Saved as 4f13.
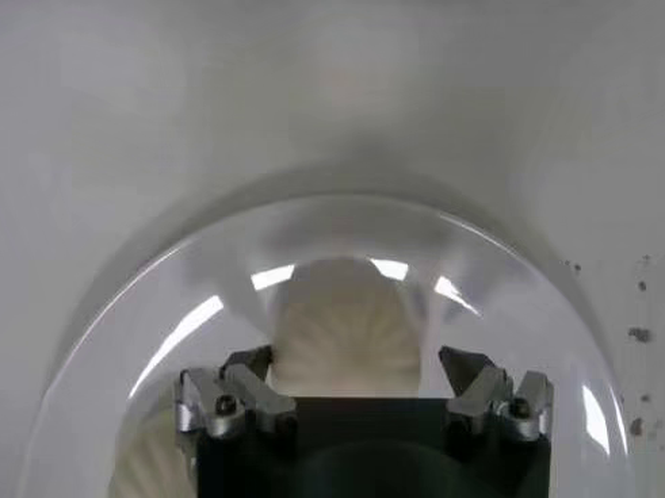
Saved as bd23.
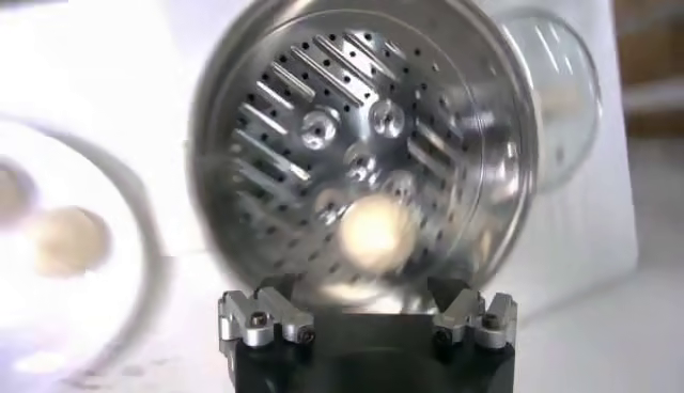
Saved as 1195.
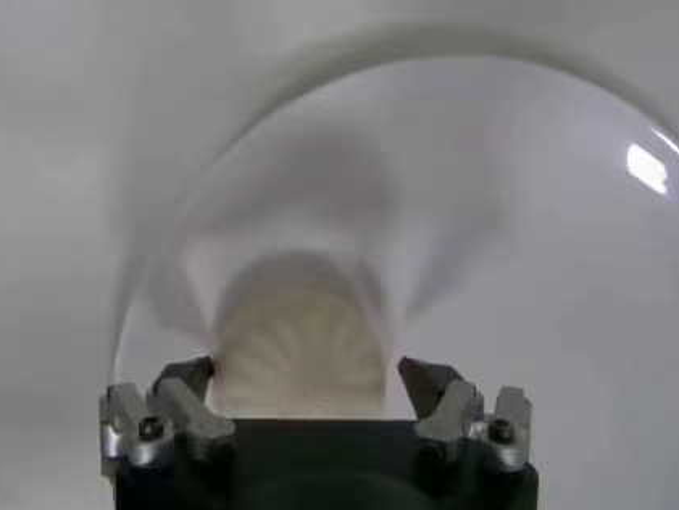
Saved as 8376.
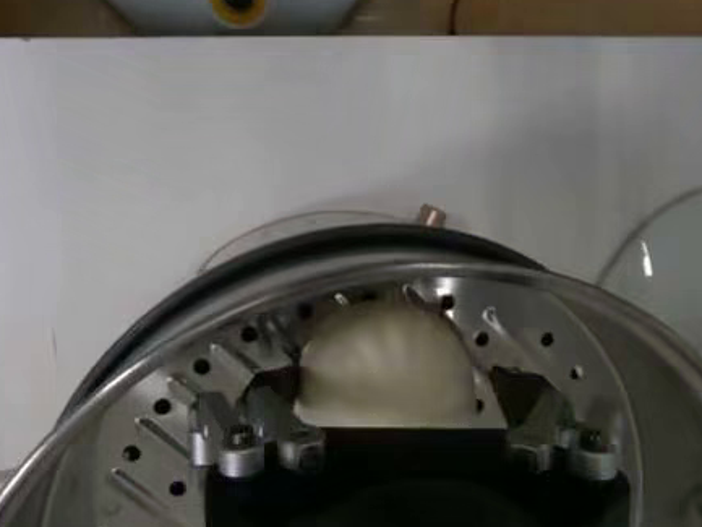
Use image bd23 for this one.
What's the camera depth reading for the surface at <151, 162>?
Estimated at 449 millimetres.
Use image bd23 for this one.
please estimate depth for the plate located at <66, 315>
The depth is 438 millimetres.
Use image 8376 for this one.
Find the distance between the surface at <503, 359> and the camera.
It's 248 millimetres away.
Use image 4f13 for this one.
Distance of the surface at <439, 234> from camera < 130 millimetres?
no
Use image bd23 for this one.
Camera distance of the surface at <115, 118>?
Its depth is about 434 millimetres.
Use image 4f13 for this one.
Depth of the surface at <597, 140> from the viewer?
Looks like 263 millimetres.
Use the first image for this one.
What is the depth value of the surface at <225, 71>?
I'd say 244 millimetres.
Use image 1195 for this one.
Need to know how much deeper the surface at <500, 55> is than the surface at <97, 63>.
38 millimetres.
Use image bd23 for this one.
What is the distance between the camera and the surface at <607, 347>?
Around 464 millimetres.
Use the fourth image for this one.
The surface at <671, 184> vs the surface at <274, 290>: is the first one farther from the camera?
yes
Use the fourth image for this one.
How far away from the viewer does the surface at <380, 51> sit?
356 millimetres.
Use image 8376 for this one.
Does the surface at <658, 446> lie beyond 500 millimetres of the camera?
no
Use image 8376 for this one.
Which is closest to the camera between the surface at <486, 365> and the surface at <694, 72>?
The surface at <486, 365> is nearer.
